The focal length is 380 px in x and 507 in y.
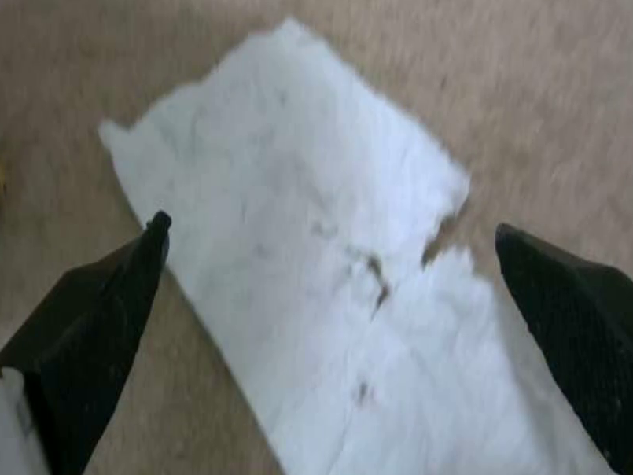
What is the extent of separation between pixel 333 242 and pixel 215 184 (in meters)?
0.06

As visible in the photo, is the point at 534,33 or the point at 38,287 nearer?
the point at 38,287

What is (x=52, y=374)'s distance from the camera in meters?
0.07

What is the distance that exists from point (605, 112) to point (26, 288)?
0.970 ft

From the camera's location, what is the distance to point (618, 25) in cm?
22.8

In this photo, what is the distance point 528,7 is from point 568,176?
0.09m

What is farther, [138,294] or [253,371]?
[253,371]

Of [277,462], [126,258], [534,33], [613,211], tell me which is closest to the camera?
[126,258]

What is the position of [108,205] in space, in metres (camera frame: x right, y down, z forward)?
(-0.104, -0.012, 0.188)

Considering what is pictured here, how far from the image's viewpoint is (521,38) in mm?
226

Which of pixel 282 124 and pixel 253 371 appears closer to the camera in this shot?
pixel 253 371

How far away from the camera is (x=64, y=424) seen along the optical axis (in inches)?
2.86

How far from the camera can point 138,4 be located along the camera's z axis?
0.25 m

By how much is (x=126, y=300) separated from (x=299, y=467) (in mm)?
81

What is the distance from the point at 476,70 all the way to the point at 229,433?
0.19 m

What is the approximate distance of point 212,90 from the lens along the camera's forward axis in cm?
21.5

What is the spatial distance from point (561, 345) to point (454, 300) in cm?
7.2

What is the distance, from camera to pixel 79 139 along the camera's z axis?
206mm

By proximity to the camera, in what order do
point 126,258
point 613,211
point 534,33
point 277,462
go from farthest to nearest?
point 534,33
point 613,211
point 277,462
point 126,258

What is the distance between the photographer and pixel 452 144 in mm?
199

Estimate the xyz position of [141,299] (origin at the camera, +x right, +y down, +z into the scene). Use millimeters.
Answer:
(-48, 13, 104)

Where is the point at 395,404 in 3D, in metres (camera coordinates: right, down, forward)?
(0.031, 0.049, 0.150)

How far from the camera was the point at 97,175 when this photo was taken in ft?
0.64
